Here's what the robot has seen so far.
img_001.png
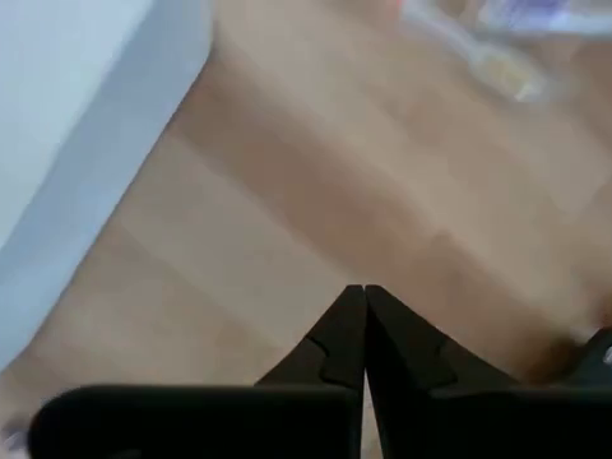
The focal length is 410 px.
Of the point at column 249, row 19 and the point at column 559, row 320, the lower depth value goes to the point at column 249, row 19.
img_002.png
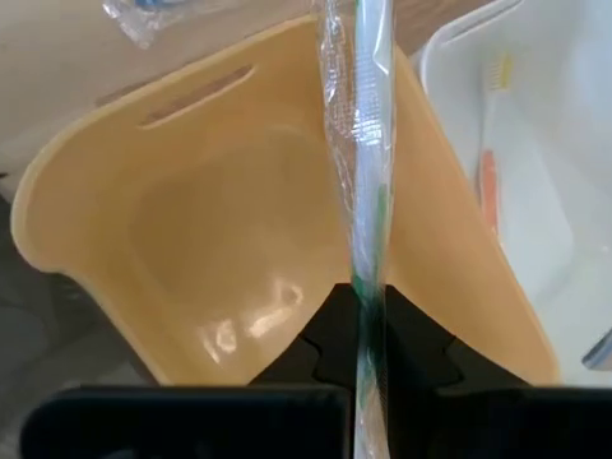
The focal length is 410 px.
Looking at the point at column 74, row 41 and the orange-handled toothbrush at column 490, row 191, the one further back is the orange-handled toothbrush at column 490, row 191.
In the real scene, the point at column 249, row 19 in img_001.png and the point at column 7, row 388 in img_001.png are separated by 180 millimetres, point to point.
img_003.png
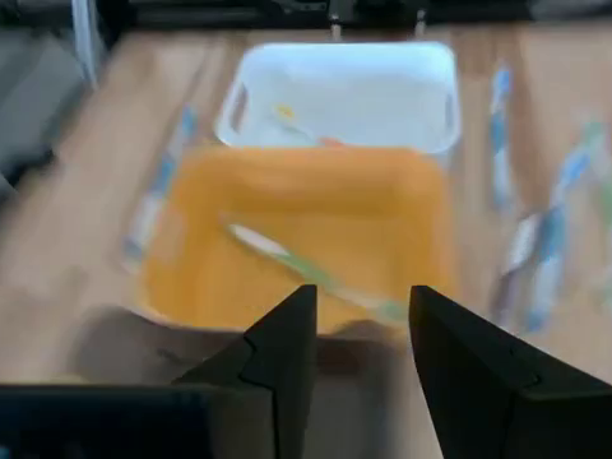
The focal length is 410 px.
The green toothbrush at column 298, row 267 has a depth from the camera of 347 millimetres.
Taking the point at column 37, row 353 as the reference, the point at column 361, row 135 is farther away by 87 millimetres.
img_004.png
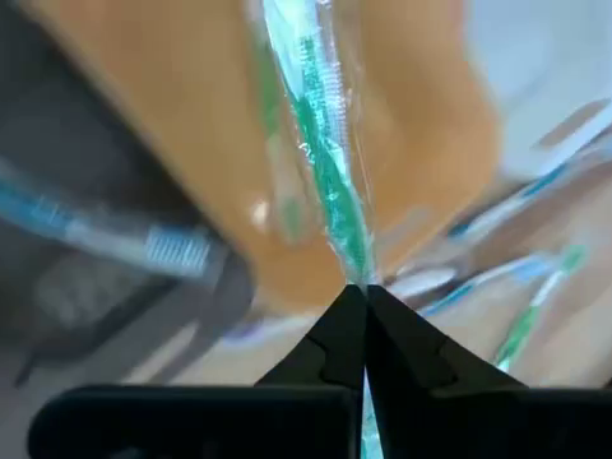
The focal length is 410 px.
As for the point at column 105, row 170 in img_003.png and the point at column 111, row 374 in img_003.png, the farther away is the point at column 105, row 170 in img_003.png.
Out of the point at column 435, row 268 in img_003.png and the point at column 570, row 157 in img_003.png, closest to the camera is the point at column 435, row 268 in img_003.png.
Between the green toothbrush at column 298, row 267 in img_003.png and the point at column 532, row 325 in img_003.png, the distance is 185 millimetres.
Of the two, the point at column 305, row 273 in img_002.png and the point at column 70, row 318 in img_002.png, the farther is the point at column 305, row 273 in img_002.png.
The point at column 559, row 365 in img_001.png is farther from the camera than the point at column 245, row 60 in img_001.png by 28 millimetres.
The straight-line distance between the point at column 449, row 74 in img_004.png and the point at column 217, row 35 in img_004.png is 124 millimetres.
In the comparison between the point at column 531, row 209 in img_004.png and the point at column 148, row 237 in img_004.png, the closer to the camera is the point at column 148, row 237 in img_004.png.
